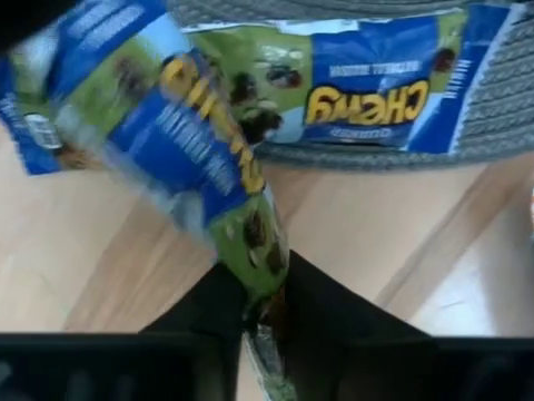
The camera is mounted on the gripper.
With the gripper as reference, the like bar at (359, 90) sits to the right.
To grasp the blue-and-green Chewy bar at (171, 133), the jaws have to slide left.
